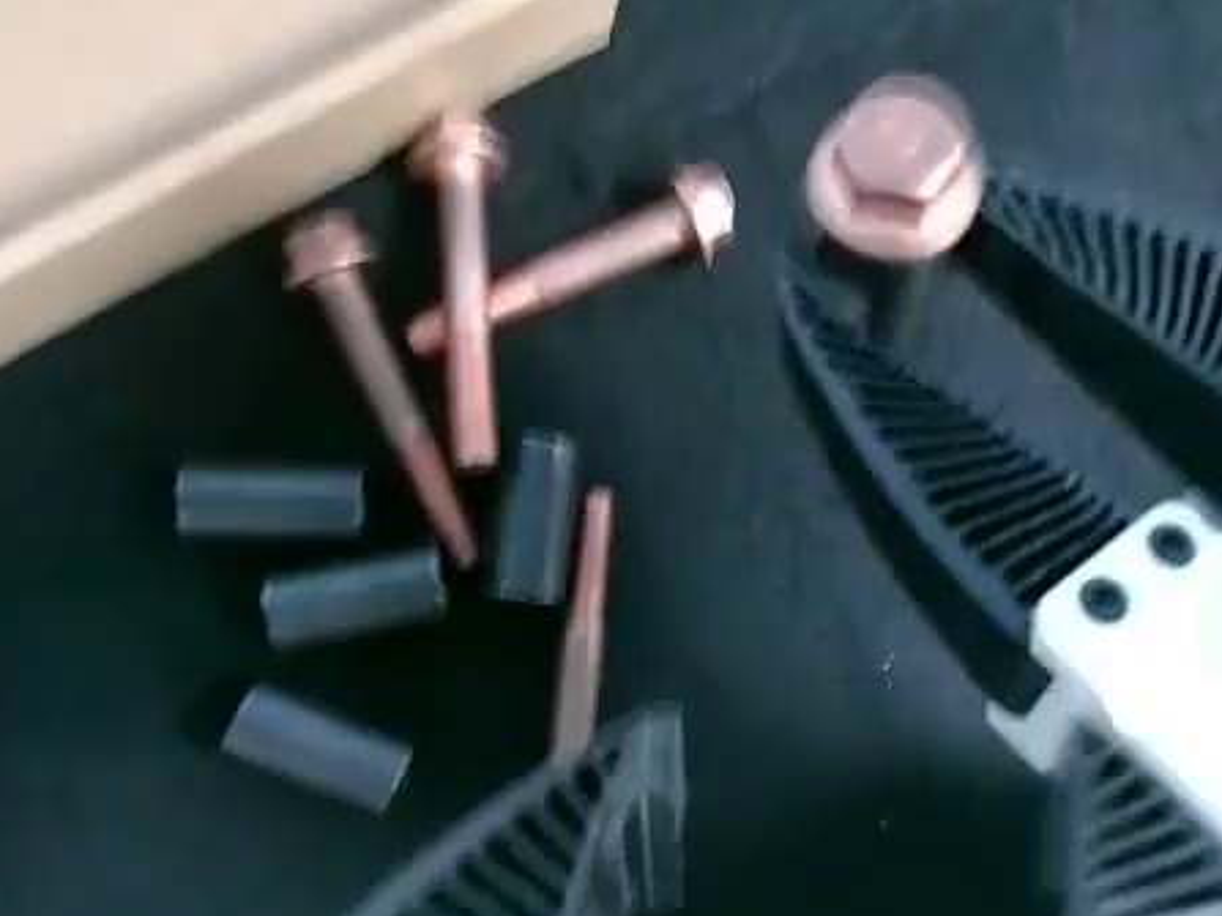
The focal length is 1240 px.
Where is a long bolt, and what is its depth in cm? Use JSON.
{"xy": [583, 635], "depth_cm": 26.8}
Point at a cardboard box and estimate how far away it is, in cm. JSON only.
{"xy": [140, 102], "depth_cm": 26.2}
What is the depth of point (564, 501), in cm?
27.1
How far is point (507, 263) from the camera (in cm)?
28.1
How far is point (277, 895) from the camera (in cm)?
26.0
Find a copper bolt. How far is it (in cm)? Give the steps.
Pixel: (323, 247)
Edges: (305, 219), (474, 557)
Size in the image = sqrt((474 - 305)^2 + (557 - 219)^2) = 378 px
Physical size: about 7.8 cm
Depth = focal length * physical size / size in the image = 1240 * 7.8 / 378 = 25.6 cm
